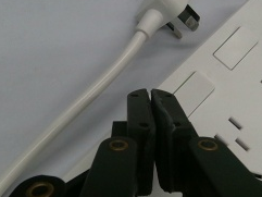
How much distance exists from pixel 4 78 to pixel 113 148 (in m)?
0.105

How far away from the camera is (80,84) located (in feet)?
0.483

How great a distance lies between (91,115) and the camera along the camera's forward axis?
5.56 inches

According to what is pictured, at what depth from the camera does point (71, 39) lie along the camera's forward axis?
0.518 ft

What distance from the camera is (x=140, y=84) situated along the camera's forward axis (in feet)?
0.496

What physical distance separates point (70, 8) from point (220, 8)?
110 millimetres

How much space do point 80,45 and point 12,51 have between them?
0.043 meters

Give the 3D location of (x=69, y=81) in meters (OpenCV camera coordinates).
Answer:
(-0.038, -0.011, 0.147)

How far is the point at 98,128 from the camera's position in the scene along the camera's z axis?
13.9 centimetres

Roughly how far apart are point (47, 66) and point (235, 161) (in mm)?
123

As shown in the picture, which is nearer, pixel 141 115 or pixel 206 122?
pixel 141 115

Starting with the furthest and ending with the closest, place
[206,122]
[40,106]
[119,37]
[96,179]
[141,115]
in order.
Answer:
1. [119,37]
2. [40,106]
3. [206,122]
4. [141,115]
5. [96,179]

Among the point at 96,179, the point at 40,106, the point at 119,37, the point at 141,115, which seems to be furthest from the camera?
the point at 119,37

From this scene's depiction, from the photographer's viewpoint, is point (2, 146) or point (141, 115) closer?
point (141, 115)

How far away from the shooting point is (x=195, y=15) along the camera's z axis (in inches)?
6.20

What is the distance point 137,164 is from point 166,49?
109 millimetres

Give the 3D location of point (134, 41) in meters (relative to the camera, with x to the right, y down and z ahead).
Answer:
(0.002, -0.031, 0.133)

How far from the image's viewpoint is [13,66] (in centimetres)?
14.7

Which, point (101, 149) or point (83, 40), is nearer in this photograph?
point (101, 149)

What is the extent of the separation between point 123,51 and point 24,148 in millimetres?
77

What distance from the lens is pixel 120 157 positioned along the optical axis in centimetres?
6.8

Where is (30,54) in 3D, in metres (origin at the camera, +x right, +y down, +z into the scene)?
(-0.064, -0.028, 0.151)

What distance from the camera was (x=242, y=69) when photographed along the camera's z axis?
0.430 feet
